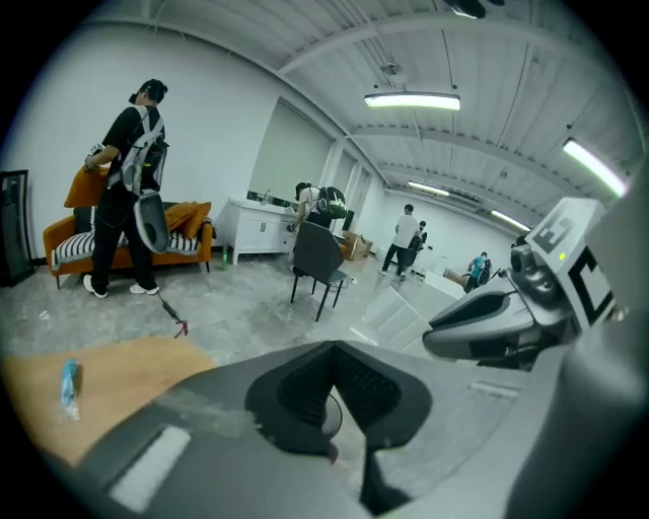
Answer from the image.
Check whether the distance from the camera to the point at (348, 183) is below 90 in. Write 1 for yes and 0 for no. 0
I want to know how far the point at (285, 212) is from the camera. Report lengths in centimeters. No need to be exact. Approximately 200 cm.
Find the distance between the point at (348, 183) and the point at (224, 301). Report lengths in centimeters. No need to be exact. Approximately 372 cm.
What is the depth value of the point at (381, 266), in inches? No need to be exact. Approximately 169 in.
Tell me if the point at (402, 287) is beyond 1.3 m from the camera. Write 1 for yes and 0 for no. 1
